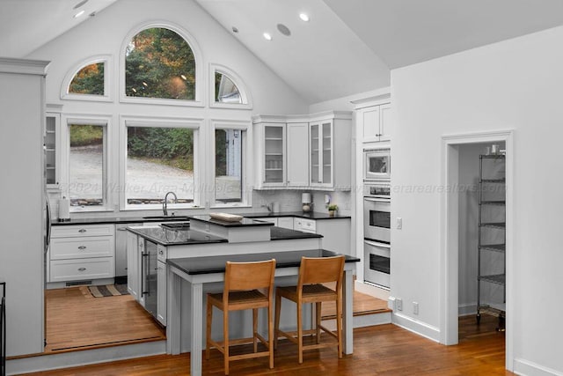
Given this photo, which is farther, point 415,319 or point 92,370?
point 415,319

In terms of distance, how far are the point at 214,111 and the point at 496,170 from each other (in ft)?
15.0

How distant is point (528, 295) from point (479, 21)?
2335 mm

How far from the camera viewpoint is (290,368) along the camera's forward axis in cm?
496

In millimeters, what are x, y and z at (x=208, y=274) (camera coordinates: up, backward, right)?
(-715, -4746, -610)

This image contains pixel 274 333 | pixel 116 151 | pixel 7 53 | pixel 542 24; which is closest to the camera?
pixel 542 24

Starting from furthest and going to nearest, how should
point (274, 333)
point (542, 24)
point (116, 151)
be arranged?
point (116, 151), point (274, 333), point (542, 24)

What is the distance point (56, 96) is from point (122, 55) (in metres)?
1.14

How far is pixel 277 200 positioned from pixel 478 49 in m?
5.09

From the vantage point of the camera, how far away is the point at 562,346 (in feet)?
14.6

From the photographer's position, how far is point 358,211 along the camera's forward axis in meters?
7.40

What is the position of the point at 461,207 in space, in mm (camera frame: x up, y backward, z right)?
(-219, -6477, 2037)

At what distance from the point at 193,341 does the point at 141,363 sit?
2.20 feet

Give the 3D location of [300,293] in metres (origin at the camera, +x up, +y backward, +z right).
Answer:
(-0.94, -5.07, 0.17)

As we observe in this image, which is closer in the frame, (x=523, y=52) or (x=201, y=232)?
(x=523, y=52)

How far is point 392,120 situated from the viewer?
6312 millimetres

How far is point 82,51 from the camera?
8.27m

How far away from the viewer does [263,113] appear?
9.54m

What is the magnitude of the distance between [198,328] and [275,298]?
106 centimetres

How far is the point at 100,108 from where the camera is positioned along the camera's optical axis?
8.43m

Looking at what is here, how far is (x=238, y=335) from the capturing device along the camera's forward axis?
5621 millimetres

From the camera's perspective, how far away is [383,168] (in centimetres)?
691

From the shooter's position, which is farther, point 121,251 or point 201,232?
point 121,251
